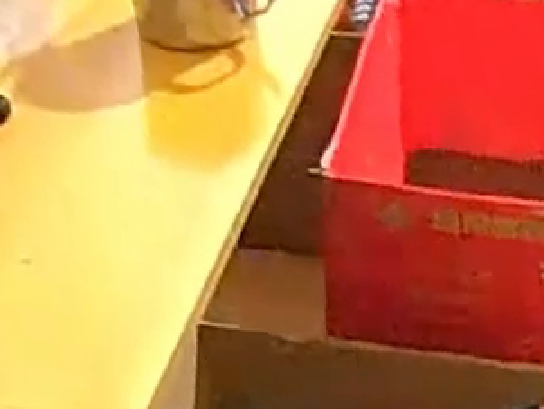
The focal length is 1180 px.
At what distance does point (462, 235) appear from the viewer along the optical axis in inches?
35.41

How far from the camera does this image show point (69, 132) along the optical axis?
2.262 feet

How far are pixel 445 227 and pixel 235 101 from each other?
0.209 metres

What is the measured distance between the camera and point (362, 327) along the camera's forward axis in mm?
1017

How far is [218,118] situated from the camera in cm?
79.5

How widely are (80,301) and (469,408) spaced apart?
388 millimetres

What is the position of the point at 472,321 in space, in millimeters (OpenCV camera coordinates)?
(162, 95, 941)

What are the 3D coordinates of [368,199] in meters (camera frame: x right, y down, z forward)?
(0.075, -0.004, 0.922)

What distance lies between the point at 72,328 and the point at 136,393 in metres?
0.048

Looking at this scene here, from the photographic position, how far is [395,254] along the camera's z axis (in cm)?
94.6

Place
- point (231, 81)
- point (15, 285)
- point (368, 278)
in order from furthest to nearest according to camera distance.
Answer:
1. point (368, 278)
2. point (231, 81)
3. point (15, 285)

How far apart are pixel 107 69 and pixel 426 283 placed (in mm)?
320

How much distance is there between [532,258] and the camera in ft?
2.925

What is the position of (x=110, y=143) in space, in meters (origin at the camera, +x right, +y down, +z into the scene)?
(-0.092, -0.035, 0.697)

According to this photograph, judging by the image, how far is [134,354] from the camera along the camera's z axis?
64.6 centimetres

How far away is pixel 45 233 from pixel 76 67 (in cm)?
15.7

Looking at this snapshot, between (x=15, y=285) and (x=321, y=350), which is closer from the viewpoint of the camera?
(x=15, y=285)

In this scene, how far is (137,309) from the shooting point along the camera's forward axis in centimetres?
65.6

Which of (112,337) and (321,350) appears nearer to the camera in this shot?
(112,337)

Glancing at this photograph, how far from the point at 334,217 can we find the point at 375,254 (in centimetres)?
4.6

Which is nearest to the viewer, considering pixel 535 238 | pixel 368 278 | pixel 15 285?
pixel 15 285

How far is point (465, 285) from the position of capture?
92.7cm

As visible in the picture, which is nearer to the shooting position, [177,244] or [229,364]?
[177,244]
